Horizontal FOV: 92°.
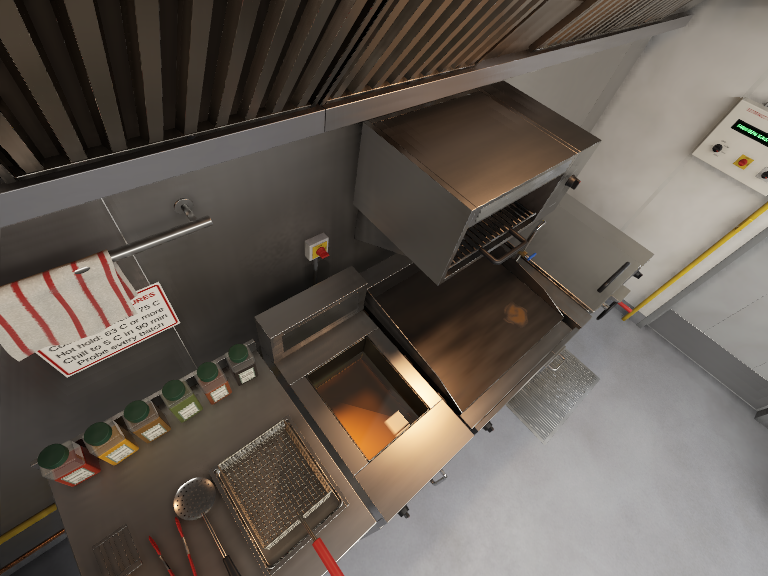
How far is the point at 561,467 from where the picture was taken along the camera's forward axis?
7.085 feet

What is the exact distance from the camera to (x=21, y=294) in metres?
0.68

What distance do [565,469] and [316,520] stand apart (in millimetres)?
1702

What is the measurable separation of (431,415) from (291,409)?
1.561ft

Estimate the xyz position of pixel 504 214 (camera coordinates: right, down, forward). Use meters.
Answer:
(0.415, -0.253, 1.285)

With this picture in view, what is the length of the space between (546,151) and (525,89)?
64.1 centimetres

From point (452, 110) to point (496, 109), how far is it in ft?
0.54

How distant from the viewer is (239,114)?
2.289ft

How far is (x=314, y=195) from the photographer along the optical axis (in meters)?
1.16

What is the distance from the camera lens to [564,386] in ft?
8.14

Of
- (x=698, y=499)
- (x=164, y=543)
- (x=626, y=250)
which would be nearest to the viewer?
(x=164, y=543)

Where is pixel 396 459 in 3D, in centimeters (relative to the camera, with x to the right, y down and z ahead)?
(4.0, 54.7, 119.0)

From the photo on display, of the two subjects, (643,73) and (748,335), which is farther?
(748,335)

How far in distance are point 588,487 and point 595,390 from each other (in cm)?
64.2

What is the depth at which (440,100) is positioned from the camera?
1.19 metres

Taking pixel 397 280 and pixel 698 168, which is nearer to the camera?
pixel 397 280

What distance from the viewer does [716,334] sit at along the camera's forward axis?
8.440ft

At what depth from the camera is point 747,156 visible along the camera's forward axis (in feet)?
6.44

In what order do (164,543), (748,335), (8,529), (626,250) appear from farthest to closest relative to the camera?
(748,335) > (626,250) > (8,529) > (164,543)

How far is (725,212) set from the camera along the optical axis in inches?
86.27

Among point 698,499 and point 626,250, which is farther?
point 698,499

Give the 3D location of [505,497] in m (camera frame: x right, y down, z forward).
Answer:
(0.656, 1.131, 2.015)

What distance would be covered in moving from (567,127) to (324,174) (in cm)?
80.6
